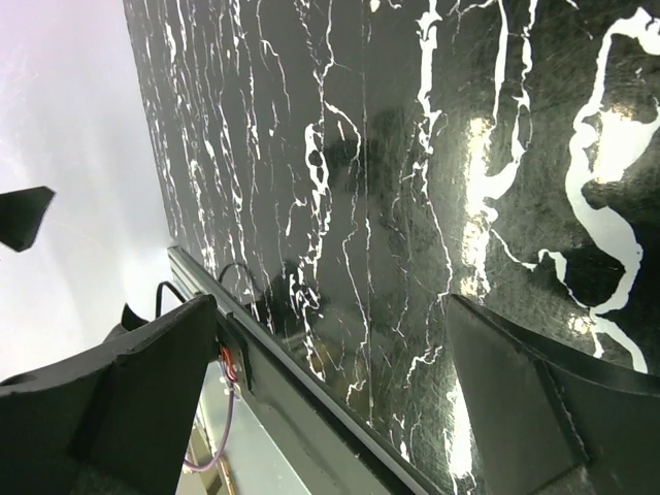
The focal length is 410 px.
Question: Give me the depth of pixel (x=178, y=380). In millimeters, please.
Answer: 114 mm

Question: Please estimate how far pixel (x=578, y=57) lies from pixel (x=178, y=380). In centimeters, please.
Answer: 15 cm

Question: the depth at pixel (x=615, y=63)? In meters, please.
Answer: 0.11 m

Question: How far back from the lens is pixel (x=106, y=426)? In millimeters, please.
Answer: 79 mm

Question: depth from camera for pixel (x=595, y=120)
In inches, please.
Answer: 5 in

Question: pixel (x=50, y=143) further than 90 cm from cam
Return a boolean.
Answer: false

